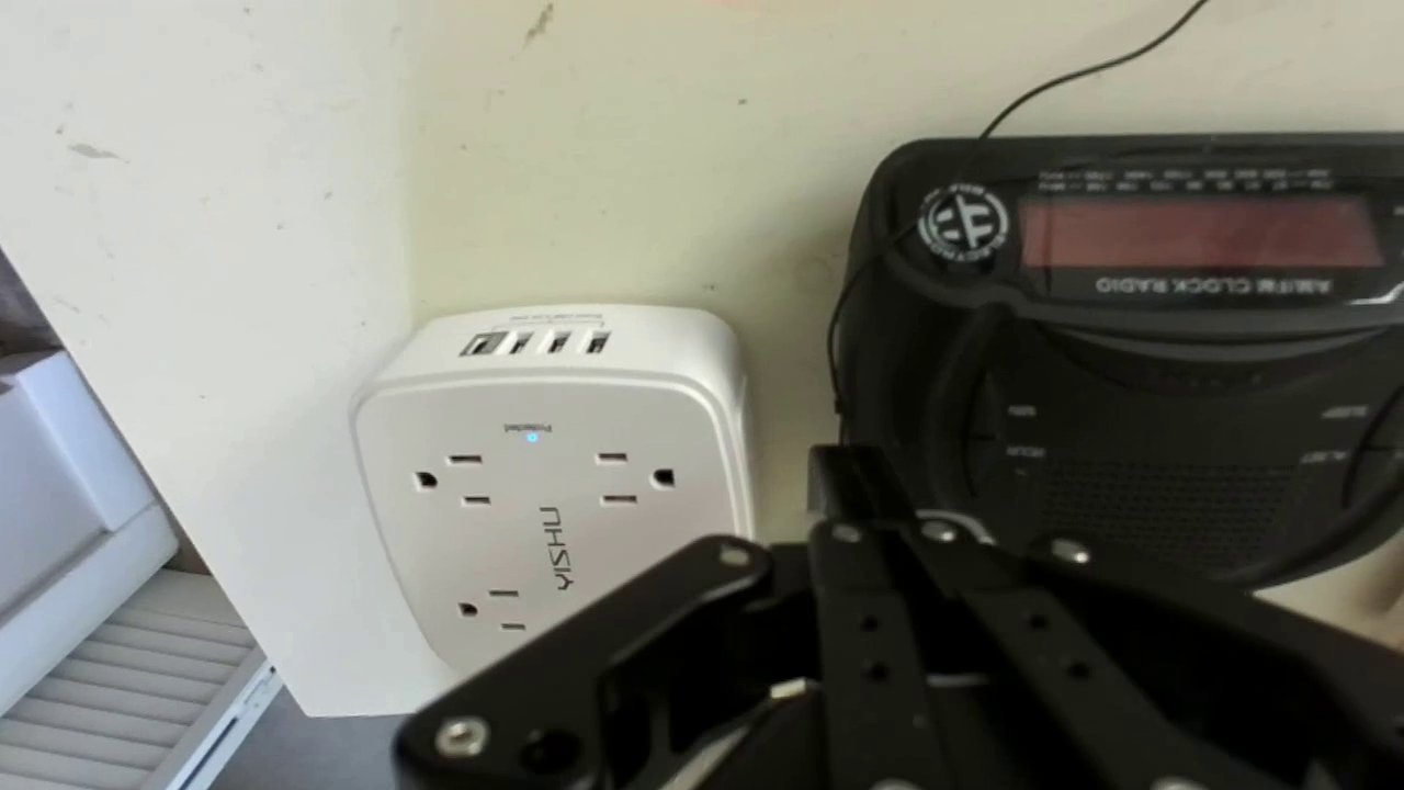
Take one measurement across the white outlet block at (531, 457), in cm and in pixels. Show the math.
Actual size ≈ 10.8 cm
Edge pixels: (377, 532), (737, 359)
Size in the image = √((737 − 377)² + (532 − 359)²) = 399 px
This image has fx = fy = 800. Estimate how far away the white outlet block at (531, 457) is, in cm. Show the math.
Depth = focal length × actual size / size in the image = 800 × 10.8 / 399 = 21.7 cm
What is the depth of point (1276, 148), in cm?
16.6
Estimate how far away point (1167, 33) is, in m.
0.172
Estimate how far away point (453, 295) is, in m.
0.226
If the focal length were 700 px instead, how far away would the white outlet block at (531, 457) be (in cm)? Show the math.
Depth = focal length × actual size / size in the image = 700 × 10.8 / 399 = 18.9 cm
